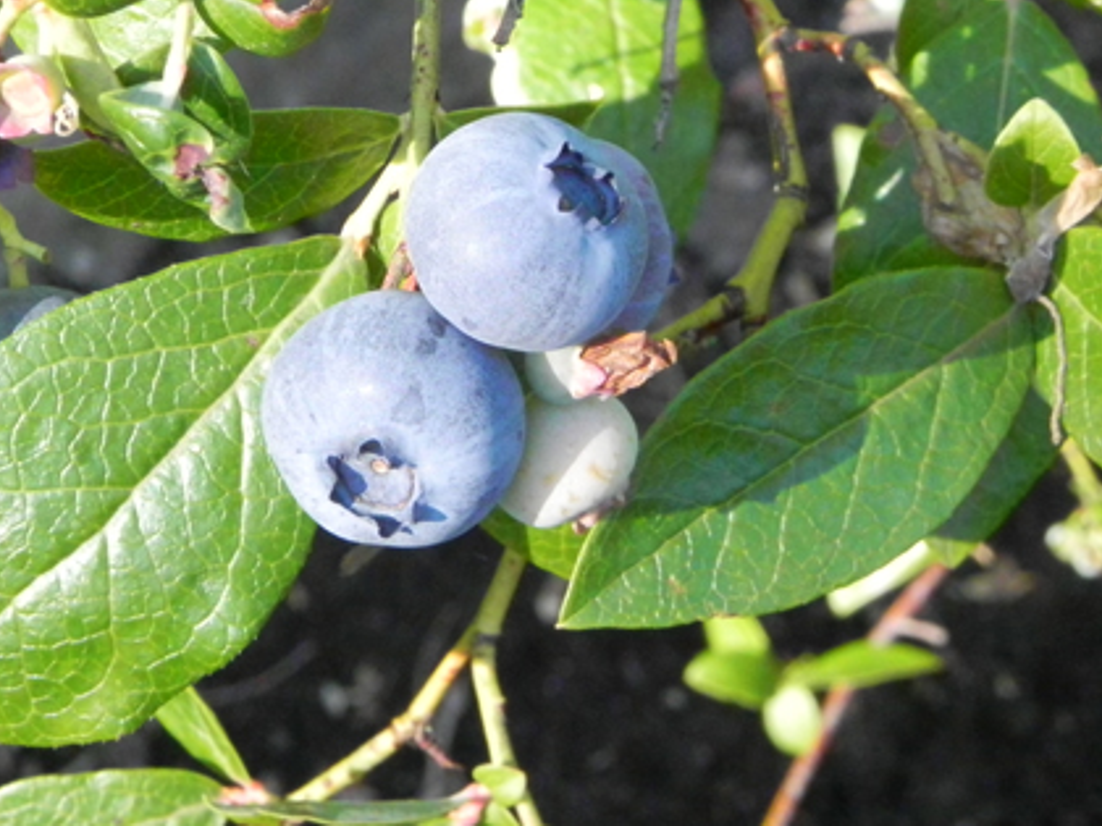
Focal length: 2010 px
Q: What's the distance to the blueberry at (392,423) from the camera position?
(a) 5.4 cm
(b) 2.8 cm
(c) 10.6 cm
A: c
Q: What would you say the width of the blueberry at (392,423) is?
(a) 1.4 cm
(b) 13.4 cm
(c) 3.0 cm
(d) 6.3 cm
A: a
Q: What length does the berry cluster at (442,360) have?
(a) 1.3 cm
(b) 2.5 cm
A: b
